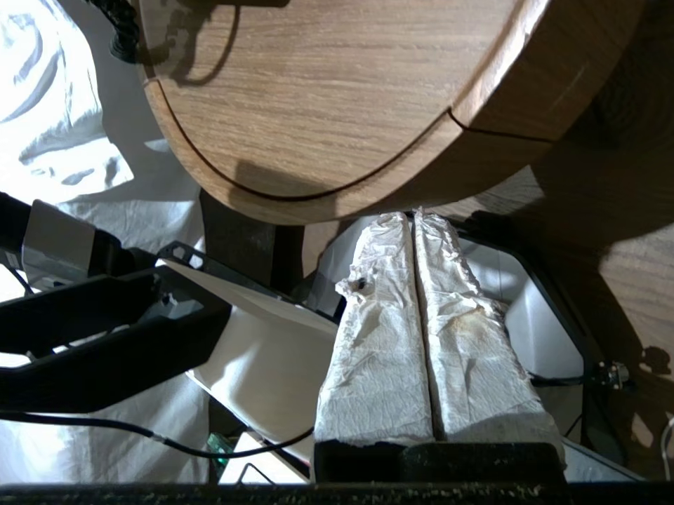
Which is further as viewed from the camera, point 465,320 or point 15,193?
point 15,193

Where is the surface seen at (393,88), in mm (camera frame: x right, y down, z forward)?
(31, -90, 246)

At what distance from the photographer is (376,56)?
24.8 cm

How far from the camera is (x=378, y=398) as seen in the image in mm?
74

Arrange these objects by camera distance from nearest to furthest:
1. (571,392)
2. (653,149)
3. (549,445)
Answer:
(549,445)
(571,392)
(653,149)

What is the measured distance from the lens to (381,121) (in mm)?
255

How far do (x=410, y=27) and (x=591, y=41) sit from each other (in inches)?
4.12

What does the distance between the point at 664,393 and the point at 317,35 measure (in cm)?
77.4

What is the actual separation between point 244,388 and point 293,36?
23.6 centimetres

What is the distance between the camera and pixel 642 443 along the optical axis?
724 millimetres

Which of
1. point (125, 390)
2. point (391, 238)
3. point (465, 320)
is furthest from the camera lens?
point (125, 390)

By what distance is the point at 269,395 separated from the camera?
0.336 meters

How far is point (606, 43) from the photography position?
25.9 cm

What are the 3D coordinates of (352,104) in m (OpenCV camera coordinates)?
(0.009, -0.087, 0.267)

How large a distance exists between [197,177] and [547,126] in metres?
0.278

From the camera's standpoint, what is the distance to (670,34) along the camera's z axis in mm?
614

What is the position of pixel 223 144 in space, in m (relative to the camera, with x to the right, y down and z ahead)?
(-0.090, -0.086, 0.367)

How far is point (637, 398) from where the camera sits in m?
0.718

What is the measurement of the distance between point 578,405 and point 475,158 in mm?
423

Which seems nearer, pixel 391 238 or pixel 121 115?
pixel 391 238

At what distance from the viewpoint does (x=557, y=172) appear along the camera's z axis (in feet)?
2.449

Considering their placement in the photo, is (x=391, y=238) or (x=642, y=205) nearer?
(x=391, y=238)
